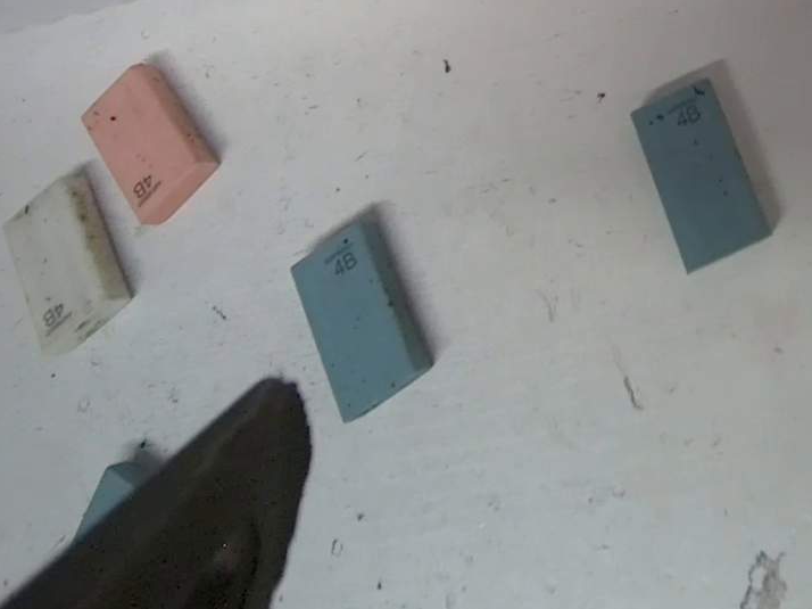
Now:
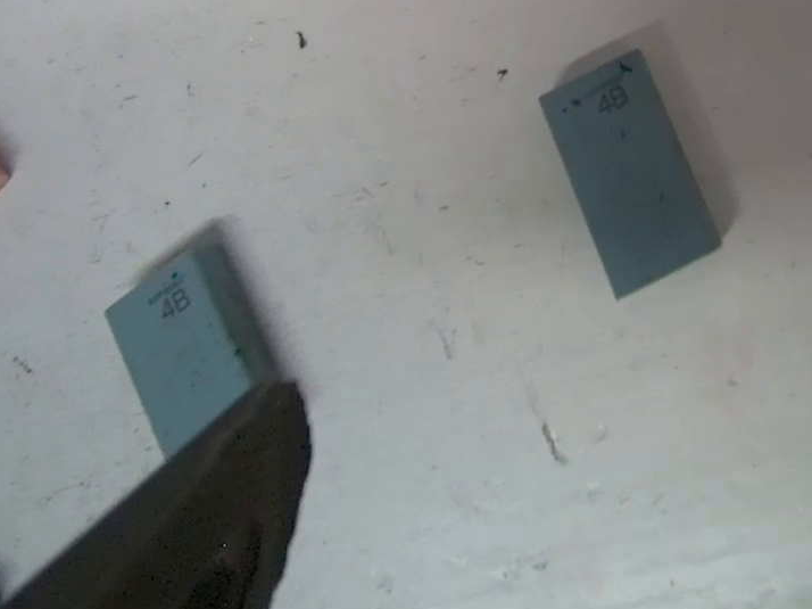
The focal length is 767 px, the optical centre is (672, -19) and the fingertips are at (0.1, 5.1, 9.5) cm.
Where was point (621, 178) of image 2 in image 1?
[693, 177]
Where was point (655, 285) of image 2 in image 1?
[718, 263]
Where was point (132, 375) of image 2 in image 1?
[309, 320]
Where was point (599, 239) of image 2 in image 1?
[674, 225]
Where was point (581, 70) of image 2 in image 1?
[663, 93]
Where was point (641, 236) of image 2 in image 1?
[708, 223]
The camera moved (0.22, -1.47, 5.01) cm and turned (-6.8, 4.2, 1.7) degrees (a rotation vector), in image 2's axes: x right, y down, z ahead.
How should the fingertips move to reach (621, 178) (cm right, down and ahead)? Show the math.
Match in image 1: (693, 177)
Lens distortion: small
Without the rotation = (693, 177) rotated by (6.8, -4.2, -1.7) degrees = (641, 83)
Disparity in y = 83 - 178 = -95 px
Pixels from centre = 83 - (-19) = 102 px
Depth = (focal length * move down - pixels from centre * move ahead) / disparity = (767 * (-1.47) - 102 * 5.01) / (-95) = (-1127.49 - 511.02) / (-95) = -1638.51 / (-95) = 17.2 cm
Right of the camera ≈ -1.2 cm
Down from the camera ≈ 4.1 cm
From the fingertips = (right, down, depth) - fingertips = (-1.2, 4.1, 17.2) - (0.1, 5.1, 9.5) = (-1.3, -1.0, 7.7) cm
Between the fingers? no
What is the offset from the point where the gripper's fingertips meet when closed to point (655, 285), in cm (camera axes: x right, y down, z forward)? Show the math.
Match in image 1: (718, 263)
Lens distortion: small
Without the rotation = (718, 263) rotated by (6.8, -4.2, -1.7) degrees = (668, 162)
Disparity in y = 162 - 285 = -123 px
Pixels from centre = 162 - (-19) = 181 px
Depth = (focal length * move down - pixels from centre * move ahead) / disparity = (767 * (-1.47) - 181 * 5.01) / (-123) = (-1127.49 - 906.81) / (-123) = -2034.3 / (-123) = 16.5 cm
Right of the camera ≈ -0.4 cm
Down from the camera ≈ 6.1 cm
From the fingertips = (right, down, depth) - fingertips = (-0.4, 6.1, 16.5) - (0.1, 5.1, 9.5) = (-0.5, 1.0, 7.0) cm
Between the fingers? no
